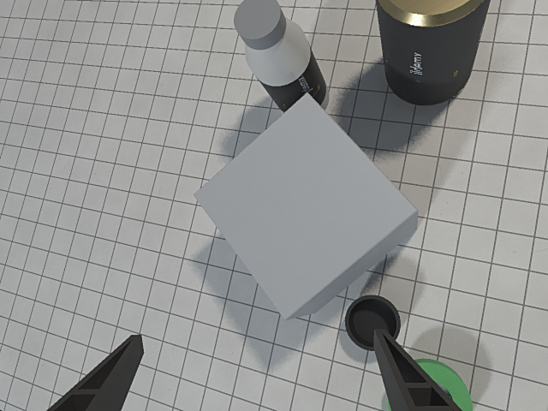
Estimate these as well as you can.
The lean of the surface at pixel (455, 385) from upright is 90°.
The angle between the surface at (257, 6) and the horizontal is 0°.
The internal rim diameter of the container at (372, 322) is 3 centimeters.
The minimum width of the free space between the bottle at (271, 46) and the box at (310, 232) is 2 centimeters.
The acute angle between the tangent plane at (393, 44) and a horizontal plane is 90°.
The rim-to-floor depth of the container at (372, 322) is 2 centimeters.
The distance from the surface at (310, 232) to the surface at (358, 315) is 10 centimeters.
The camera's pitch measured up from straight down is 20°.
